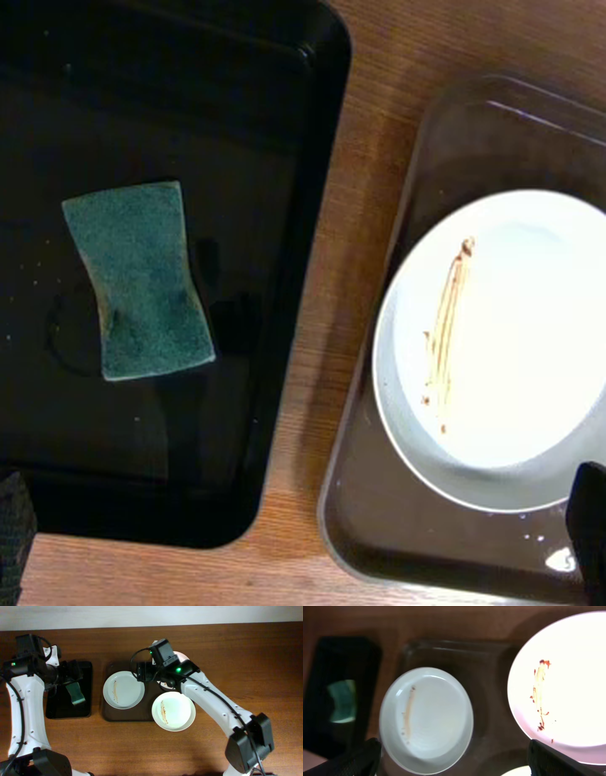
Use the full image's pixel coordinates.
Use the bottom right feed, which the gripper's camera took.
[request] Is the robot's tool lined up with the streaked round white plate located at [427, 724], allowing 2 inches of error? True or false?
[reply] false
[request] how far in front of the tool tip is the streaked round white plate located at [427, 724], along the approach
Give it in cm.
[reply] 16.5
